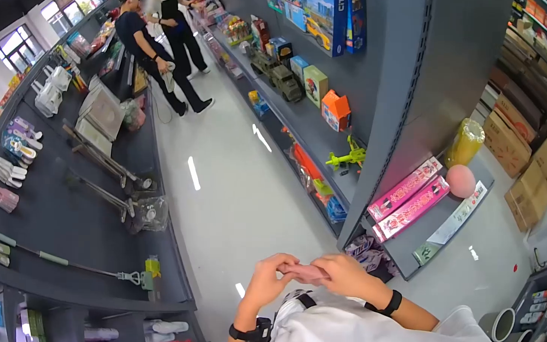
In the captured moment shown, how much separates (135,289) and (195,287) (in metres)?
0.48

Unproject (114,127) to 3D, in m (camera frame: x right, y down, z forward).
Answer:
(-1.586, -0.429, 1.877)

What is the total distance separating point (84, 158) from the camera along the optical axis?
1348 millimetres

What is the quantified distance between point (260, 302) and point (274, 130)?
5.439 ft

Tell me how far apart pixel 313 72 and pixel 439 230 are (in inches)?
43.09

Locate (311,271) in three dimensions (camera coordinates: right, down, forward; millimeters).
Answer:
(89, 229, 486)

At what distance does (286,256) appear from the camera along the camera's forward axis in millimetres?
487

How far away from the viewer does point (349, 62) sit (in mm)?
974

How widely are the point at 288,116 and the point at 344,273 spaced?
1144 millimetres

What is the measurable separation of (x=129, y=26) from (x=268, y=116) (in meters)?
1.51

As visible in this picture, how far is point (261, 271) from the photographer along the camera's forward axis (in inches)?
17.97

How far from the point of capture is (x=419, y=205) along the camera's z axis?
0.69 metres

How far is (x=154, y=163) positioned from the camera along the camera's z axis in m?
2.17

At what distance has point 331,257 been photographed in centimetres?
48.1

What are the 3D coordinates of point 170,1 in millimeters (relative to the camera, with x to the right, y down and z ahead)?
(-1194, -2055, 2005)

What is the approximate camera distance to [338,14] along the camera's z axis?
2.062 feet

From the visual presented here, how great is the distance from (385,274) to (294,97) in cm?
131.4

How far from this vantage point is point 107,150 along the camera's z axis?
1.71 metres
